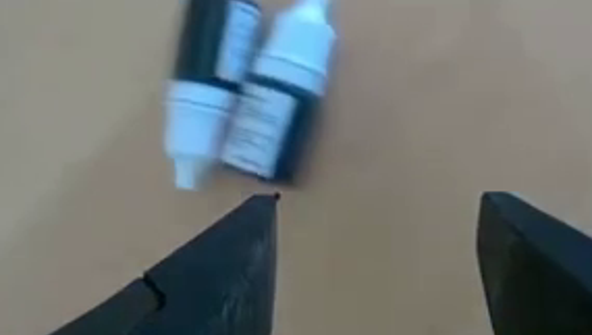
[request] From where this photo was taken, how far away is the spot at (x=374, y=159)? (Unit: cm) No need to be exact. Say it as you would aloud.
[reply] seventeen centimetres
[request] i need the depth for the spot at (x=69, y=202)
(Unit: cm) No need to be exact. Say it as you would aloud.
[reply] eighteen centimetres
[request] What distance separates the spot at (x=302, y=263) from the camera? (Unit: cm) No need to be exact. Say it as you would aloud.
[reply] seventeen centimetres
